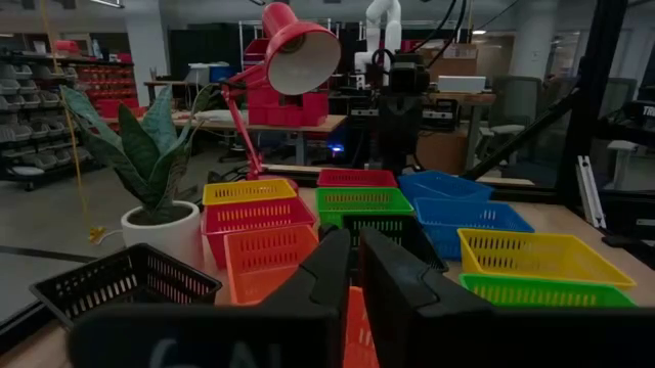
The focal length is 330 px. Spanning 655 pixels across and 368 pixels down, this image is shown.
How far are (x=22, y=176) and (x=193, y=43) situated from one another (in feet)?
8.374

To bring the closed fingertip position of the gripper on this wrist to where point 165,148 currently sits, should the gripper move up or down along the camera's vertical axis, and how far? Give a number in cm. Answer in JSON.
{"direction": "up", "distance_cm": 6.8}

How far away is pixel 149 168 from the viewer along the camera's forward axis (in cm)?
41.4

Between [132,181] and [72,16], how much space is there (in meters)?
5.308

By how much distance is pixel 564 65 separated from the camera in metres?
3.530

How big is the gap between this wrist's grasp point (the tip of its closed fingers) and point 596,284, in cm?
34.8

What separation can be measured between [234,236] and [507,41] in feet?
13.873

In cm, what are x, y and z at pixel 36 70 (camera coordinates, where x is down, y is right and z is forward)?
(-130.9, -326.0, 363.8)

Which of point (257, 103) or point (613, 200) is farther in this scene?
point (257, 103)

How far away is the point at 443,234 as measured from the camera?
19.48 inches

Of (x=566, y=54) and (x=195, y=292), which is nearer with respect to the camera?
(x=195, y=292)

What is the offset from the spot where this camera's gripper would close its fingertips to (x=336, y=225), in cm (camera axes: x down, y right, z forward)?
(4.2, -0.1, 42.7)

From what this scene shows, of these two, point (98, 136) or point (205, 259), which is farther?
point (205, 259)

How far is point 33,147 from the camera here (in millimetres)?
3936

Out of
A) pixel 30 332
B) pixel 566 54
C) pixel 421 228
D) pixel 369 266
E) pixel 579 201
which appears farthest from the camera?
pixel 566 54

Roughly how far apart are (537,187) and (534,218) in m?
0.191

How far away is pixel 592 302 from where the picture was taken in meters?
0.334

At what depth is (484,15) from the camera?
3690mm

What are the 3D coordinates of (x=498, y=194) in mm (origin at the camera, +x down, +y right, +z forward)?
(17, 416, 815)

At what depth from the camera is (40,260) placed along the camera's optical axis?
2.313 metres

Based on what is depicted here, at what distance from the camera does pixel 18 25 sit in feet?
11.557

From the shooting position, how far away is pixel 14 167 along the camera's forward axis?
3798mm

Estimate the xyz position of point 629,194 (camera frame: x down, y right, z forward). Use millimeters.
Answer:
(17, 731, 799)

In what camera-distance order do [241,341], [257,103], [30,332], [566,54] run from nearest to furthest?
[241,341]
[30,332]
[257,103]
[566,54]

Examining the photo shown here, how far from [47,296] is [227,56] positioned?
4.461 metres

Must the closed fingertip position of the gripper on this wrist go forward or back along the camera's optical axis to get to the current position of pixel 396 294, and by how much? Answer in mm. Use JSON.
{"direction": "back", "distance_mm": 39}

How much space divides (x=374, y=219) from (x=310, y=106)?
1.548m
